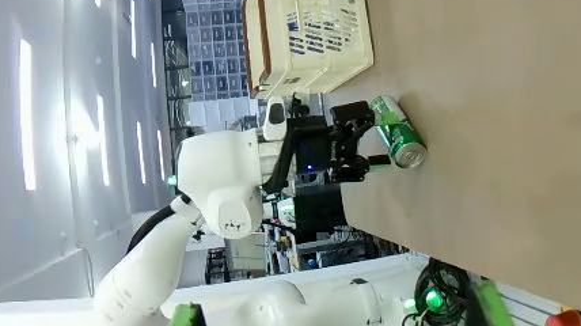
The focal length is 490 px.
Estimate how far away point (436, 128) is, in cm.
69.5
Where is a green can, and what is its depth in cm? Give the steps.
Pixel: (399, 135)
Opposite edges: (380, 97), (415, 166)
Apparent size = sqrt((415 - 380)^2 + (166 - 97)^2) = 77 px
Actual size: about 12.4 cm
Depth = focal length * actual size / apparent size = 490 * 12.4 / 77 = 78.9 cm
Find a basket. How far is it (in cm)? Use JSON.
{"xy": [303, 3], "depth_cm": 88.0}
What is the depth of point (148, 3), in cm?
535.7
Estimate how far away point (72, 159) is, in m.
3.500
